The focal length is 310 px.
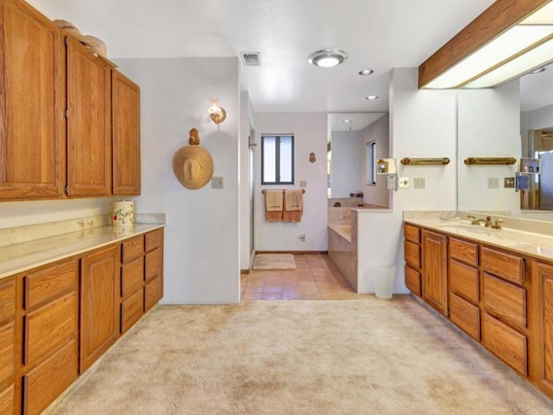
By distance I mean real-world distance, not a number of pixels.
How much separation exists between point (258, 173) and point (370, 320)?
3144 mm

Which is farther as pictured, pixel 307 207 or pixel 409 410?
pixel 307 207

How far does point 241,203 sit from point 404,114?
221 cm

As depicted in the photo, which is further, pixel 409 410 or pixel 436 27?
pixel 436 27

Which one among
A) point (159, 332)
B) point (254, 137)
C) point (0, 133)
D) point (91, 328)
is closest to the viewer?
point (0, 133)

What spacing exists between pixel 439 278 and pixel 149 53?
321 centimetres

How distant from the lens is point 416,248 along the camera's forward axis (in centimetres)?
292

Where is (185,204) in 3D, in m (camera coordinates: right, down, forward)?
(-0.87, -0.03, 2.95)

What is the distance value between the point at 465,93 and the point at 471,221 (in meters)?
1.29

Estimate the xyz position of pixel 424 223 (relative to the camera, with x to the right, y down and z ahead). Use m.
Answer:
(1.40, 0.15, 2.93)

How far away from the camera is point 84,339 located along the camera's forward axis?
1731 millimetres

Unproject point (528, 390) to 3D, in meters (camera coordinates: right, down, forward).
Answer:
(1.38, 1.00, 1.70)

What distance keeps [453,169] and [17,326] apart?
3577mm

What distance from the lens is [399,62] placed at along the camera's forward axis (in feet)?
10.1

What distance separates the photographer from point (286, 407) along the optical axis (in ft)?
5.15

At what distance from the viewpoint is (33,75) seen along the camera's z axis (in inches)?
62.6

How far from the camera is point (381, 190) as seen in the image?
5217mm

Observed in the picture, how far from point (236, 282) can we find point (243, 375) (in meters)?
1.18

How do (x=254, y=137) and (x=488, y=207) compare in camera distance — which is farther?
(x=254, y=137)

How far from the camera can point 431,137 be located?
126 inches

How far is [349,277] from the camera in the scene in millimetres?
3636

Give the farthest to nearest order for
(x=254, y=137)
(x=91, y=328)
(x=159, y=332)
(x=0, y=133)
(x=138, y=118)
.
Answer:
(x=254, y=137)
(x=138, y=118)
(x=159, y=332)
(x=91, y=328)
(x=0, y=133)

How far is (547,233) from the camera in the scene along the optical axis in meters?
2.16
